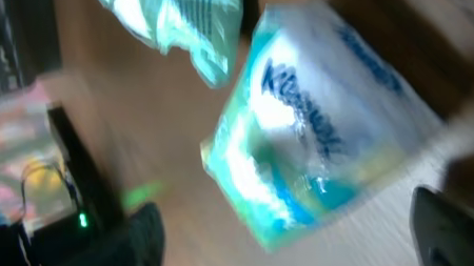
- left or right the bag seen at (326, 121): right
